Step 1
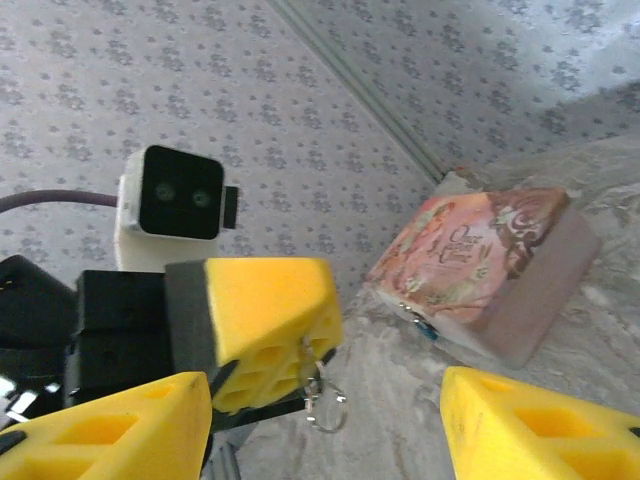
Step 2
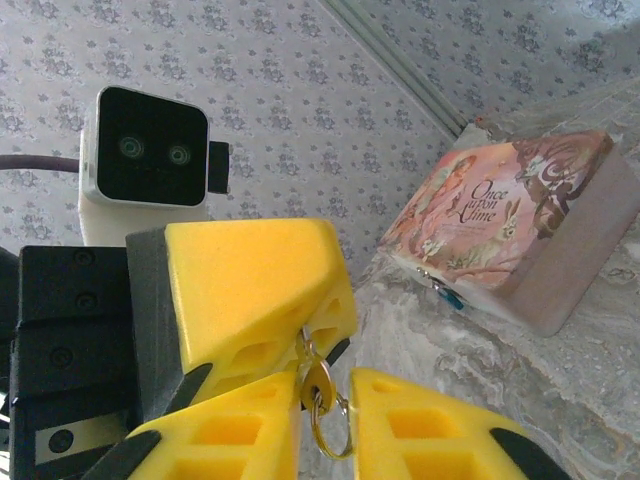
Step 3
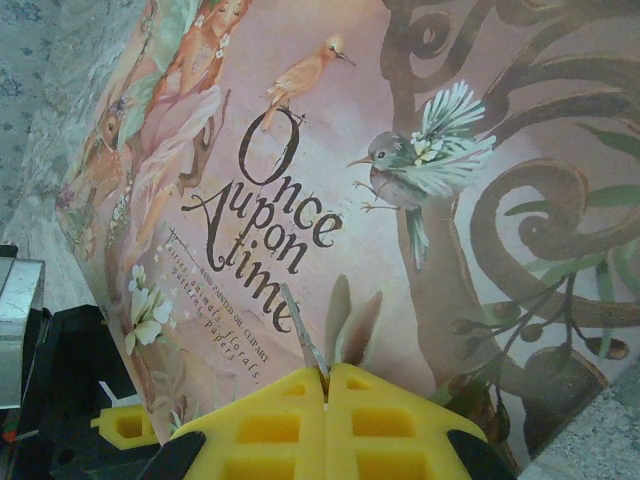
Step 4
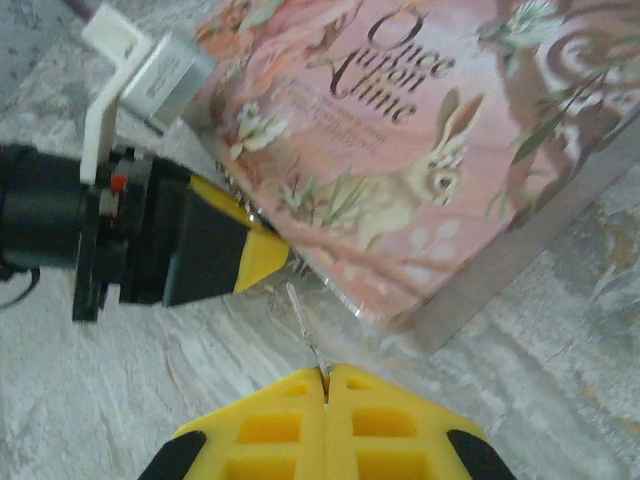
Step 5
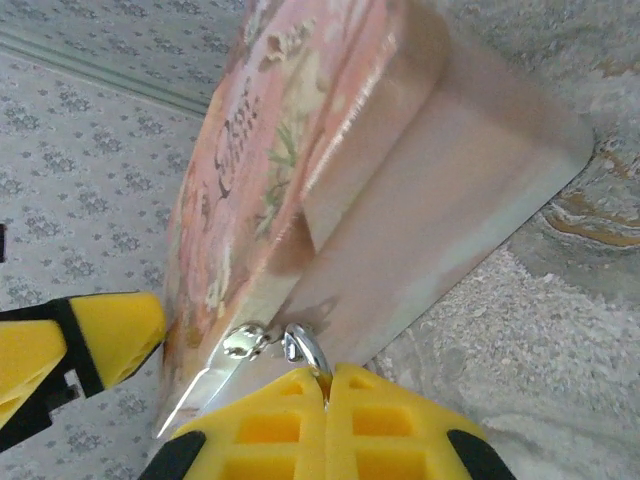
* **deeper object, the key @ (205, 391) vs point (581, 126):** the key @ (205, 391)
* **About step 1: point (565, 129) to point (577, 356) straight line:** 392 millimetres
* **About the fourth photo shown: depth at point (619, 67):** 142 millimetres
